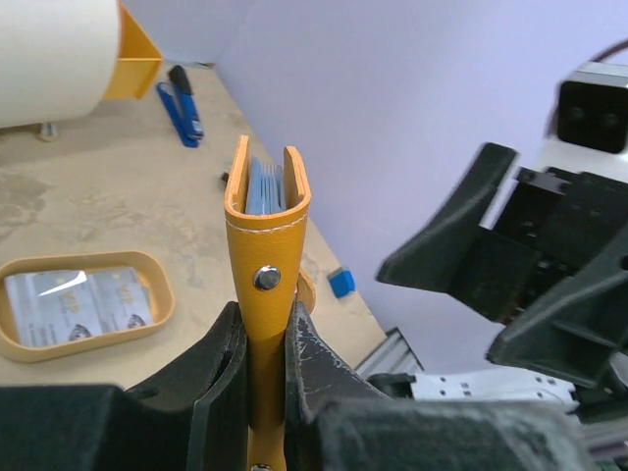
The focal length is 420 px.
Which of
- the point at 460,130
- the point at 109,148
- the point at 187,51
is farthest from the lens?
the point at 187,51

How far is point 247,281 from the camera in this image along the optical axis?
0.10m

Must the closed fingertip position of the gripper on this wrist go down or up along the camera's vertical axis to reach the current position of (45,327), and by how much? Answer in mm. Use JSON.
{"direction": "down", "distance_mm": 67}

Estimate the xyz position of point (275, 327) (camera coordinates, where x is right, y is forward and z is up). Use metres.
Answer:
(-0.010, 0.108, -0.024)

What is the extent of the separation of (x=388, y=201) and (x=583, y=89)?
0.58 metres

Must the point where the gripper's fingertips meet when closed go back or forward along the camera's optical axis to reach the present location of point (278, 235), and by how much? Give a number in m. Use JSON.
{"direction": "back", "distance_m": 0.050}

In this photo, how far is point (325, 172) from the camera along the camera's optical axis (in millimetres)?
883

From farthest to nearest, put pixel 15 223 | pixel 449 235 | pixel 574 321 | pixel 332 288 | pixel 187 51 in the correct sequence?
pixel 187 51 → pixel 332 288 → pixel 15 223 → pixel 449 235 → pixel 574 321

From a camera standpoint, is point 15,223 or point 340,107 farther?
point 340,107

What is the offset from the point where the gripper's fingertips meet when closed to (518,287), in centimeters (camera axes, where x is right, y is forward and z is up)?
(13.6, 10.7, -0.5)

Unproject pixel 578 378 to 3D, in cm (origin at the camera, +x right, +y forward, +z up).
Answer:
(13.0, 21.3, -7.1)

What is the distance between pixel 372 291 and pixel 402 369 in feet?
0.53

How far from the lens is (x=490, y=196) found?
0.26 metres

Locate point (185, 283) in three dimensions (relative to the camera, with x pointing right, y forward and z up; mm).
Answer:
(-183, 591, -68)

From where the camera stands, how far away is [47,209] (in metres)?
0.51

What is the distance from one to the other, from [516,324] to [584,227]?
91mm

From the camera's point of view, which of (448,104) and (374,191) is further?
(374,191)

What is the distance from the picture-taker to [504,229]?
275 millimetres

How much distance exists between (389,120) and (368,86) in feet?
0.25

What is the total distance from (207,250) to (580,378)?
534 millimetres

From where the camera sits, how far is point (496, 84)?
2.276ft

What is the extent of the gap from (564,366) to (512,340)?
57 mm

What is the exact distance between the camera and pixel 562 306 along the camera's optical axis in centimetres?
19.1

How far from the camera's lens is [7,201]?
47.7 cm

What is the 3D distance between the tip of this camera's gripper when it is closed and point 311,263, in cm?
67.2

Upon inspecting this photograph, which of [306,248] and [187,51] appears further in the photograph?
[187,51]

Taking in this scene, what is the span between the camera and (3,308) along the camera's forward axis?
39.9 centimetres
